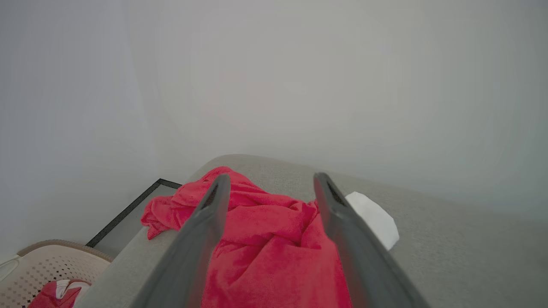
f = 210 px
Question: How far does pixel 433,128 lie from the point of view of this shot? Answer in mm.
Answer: It's 462 millimeters away.

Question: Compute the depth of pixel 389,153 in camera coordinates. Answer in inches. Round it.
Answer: About 20 inches from the camera.

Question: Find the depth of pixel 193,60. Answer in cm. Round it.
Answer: Looks like 49 centimeters.

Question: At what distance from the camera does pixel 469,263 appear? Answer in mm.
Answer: Close to 252 millimeters.

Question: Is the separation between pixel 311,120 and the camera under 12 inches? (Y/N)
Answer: N

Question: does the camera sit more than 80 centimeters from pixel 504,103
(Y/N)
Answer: N

